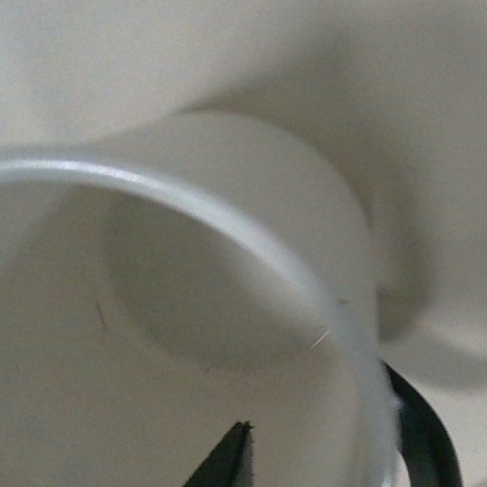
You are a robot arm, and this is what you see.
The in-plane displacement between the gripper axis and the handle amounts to 18mm right and 27mm down.
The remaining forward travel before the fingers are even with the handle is 12mm.
